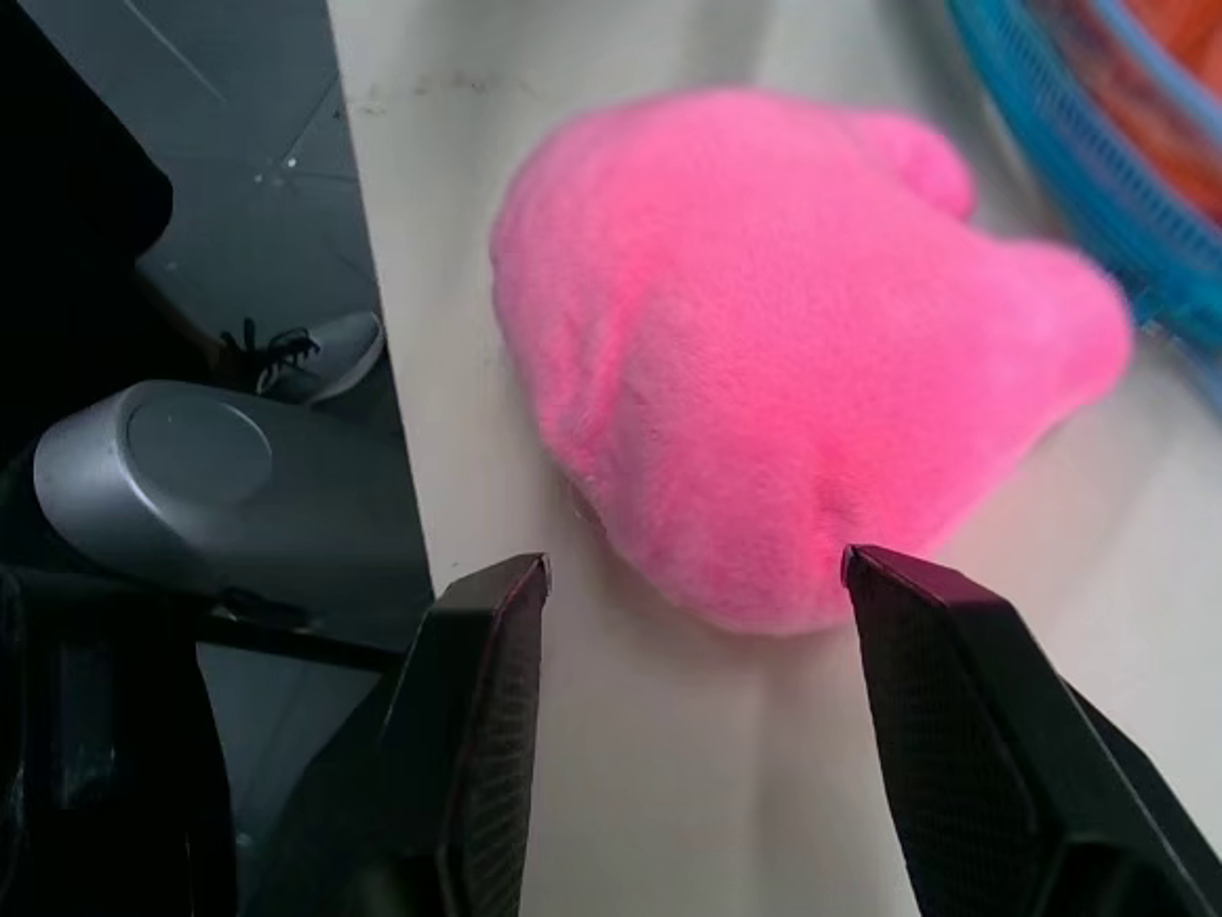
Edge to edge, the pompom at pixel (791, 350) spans 7.9 cm.
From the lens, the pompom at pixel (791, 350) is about 11.1 cm away.
